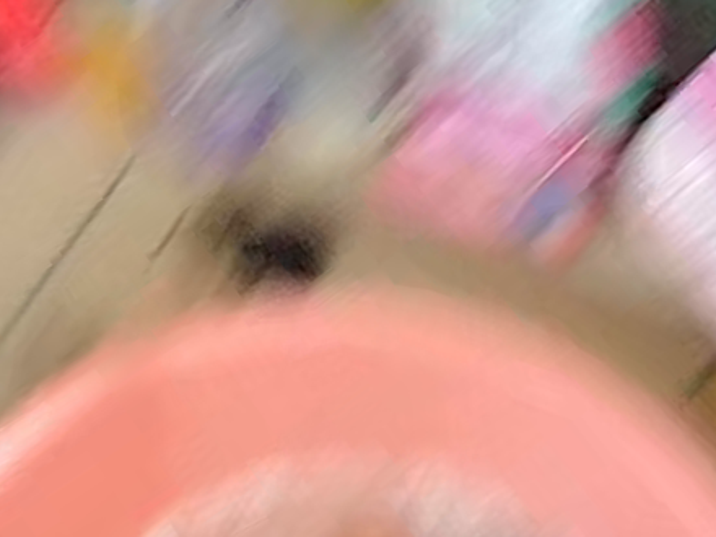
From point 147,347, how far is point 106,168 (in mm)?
301

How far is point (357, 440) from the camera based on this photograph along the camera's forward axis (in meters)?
0.649

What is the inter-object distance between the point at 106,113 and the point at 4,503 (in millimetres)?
414

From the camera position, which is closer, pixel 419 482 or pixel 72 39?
pixel 419 482

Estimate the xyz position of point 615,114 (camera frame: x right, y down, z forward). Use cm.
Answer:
(18.6, -11.1, 73.3)

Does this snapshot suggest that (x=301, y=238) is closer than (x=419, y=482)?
No

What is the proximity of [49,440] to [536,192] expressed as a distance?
1.298 feet

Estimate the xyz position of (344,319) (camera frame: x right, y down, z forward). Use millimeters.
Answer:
(-9, 33, 648)

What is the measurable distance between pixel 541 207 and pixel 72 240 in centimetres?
39.8

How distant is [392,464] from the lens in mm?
647

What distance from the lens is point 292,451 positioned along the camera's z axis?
2.128 feet

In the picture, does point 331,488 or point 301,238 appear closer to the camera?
point 331,488

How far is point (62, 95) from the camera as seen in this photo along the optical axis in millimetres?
870

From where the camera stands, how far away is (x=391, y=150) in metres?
0.816

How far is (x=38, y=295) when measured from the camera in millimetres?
849

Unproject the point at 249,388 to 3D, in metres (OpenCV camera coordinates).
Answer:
(-0.069, 0.076, 0.643)

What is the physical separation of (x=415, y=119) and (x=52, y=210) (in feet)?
1.060

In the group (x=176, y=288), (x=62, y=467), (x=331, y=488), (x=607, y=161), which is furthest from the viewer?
(x=176, y=288)

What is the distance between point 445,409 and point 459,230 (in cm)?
21.0

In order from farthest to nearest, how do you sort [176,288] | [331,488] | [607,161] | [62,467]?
[176,288] → [607,161] → [331,488] → [62,467]

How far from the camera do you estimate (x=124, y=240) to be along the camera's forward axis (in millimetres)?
873

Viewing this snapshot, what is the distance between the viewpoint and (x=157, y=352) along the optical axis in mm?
627

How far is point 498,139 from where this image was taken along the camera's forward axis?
78.5 cm
